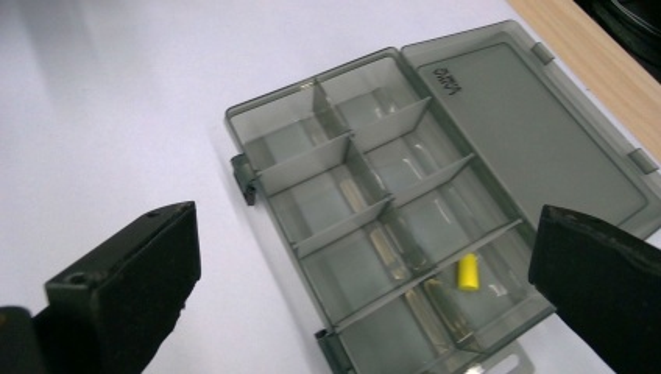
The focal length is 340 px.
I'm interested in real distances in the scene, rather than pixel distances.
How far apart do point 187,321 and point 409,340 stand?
136mm

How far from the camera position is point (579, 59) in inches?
12.92

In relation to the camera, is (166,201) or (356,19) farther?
(356,19)

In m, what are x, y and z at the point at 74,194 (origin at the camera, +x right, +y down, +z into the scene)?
(-0.176, 0.005, 0.231)

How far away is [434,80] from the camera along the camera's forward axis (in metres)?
0.263

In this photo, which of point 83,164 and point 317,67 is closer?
point 83,164

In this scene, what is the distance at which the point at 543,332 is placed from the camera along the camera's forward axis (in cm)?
21.5

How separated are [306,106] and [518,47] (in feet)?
0.656

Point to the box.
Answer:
(374, 194)

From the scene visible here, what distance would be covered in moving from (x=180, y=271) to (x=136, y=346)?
0.059 feet

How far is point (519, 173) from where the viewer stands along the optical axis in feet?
0.822

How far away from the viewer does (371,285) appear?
8.60 inches

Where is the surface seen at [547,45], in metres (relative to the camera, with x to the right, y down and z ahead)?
(0.213, -0.138, 0.329)

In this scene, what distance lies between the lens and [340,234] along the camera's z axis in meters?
0.217

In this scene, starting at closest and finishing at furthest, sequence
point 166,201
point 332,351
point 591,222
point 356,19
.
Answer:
point 591,222 → point 332,351 → point 166,201 → point 356,19

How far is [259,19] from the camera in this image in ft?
0.980

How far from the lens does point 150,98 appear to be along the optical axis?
26.3cm

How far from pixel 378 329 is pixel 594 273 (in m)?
0.159
